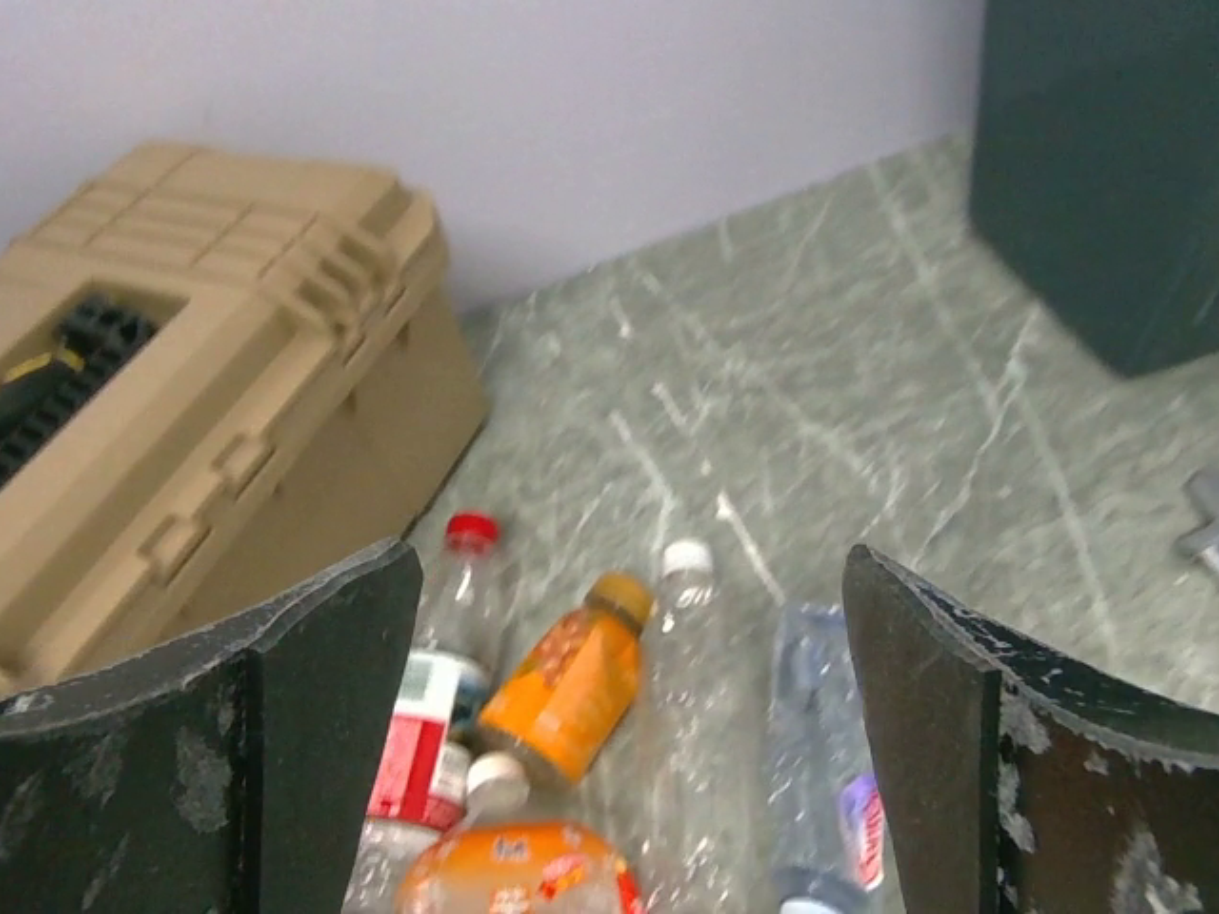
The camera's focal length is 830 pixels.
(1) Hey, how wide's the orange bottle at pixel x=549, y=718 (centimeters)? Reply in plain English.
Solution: About 5.9 centimeters, judging by the image.
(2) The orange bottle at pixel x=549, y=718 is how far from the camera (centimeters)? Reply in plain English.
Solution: Close to 41.4 centimeters.
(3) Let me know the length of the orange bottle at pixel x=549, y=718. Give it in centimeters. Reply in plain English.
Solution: close to 11.7 centimeters
